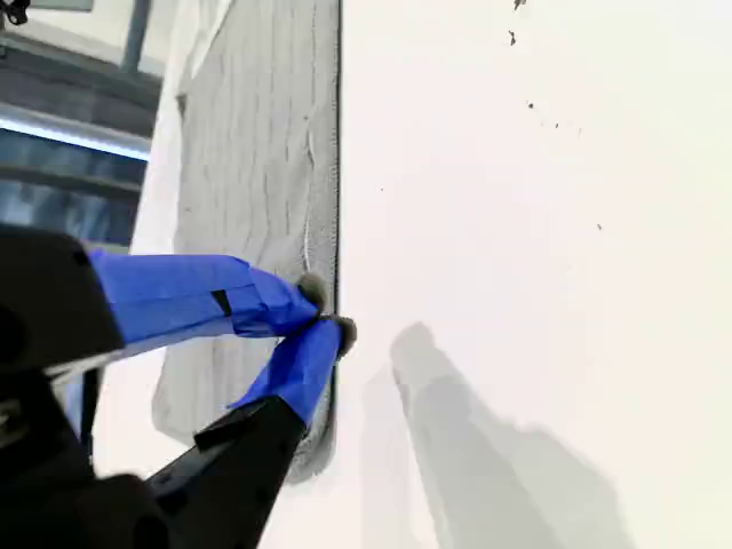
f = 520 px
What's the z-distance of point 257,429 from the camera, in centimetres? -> Point 257,429 sits about 9.1 cm away.
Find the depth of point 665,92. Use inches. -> Its depth is about 3.9 in.
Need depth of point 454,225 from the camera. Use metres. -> About 0.147 m.
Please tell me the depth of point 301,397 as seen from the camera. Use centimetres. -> 10.5 cm, roughly.
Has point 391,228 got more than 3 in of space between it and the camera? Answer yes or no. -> yes
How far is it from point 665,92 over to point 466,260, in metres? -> Just about 0.060 m.
